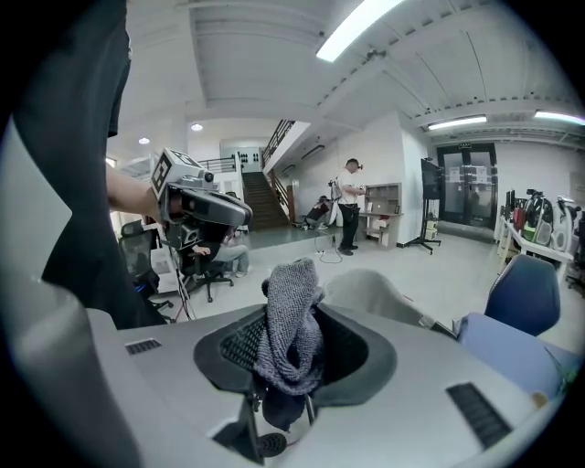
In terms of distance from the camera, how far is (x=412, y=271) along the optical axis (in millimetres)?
1660

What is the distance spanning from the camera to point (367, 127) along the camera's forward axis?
8.405 feet

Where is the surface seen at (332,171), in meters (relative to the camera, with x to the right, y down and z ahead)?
(1.121, -2.041, 4.063)

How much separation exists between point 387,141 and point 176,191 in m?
3.557

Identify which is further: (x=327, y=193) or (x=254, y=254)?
(x=327, y=193)

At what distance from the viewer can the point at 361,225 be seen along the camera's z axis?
126.03 inches

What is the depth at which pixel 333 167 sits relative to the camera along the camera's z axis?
13.104 feet

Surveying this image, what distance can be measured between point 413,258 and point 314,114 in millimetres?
3263

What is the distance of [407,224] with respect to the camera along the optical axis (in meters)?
2.456

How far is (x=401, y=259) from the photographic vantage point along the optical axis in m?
2.088

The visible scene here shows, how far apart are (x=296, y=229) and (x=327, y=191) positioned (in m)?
1.823

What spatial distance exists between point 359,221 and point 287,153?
10.133 ft

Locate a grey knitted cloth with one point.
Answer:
(293,334)

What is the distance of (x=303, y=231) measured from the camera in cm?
347.7

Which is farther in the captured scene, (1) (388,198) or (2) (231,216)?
(1) (388,198)

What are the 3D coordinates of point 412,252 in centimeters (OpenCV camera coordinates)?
(226.2, 32.5, 223.3)

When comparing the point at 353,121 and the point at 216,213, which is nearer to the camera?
the point at 216,213

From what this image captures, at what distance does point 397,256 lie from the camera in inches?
87.14
